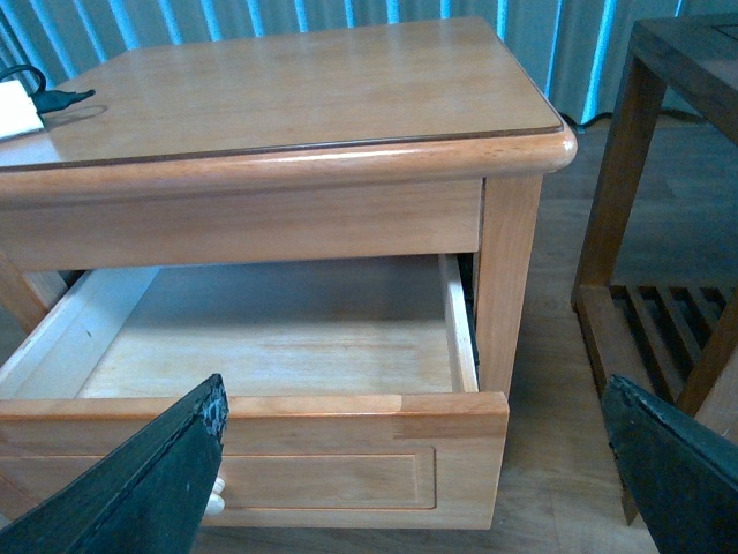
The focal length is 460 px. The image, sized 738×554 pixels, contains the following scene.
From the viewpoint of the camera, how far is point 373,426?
24.9 cm

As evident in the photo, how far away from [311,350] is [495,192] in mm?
221

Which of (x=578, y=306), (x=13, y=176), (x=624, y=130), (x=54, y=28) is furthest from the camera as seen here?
(x=54, y=28)

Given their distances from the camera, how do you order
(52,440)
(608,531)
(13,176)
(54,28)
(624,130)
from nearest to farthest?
(52,440), (13,176), (608,531), (624,130), (54,28)

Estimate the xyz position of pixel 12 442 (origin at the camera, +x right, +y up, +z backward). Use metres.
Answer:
(-0.220, -0.098, -0.280)

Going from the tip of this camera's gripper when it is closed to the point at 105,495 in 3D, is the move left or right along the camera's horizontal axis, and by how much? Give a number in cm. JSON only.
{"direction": "left", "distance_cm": 4.5}

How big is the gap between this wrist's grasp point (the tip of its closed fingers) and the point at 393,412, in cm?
14.9

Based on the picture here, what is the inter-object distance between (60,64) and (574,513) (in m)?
1.995

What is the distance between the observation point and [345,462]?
0.894 feet

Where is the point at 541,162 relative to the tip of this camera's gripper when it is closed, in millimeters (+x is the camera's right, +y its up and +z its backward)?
(96, 95, -176)

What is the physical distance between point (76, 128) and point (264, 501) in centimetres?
31.7

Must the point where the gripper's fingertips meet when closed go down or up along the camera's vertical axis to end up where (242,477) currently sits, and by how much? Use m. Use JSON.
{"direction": "down", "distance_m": 0.101}

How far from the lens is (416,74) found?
392 mm

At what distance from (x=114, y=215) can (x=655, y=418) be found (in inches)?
13.66

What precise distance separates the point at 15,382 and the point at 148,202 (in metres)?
0.177

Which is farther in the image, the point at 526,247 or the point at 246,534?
the point at 246,534

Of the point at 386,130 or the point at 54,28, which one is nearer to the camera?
the point at 386,130

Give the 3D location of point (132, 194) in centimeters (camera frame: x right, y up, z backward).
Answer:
(-15.8, 5.9, -30.4)

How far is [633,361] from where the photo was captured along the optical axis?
26.65 inches

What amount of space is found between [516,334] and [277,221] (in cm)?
21.6

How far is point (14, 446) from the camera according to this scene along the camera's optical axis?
0.283 m

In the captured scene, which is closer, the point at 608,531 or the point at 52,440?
the point at 52,440

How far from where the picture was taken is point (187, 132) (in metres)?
0.326

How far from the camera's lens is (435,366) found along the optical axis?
39.6cm

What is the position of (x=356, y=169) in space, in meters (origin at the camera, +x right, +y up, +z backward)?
(-0.008, 0.070, -0.283)

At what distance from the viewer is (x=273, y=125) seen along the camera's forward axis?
0.321 metres

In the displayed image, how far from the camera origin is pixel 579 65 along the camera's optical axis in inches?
54.89
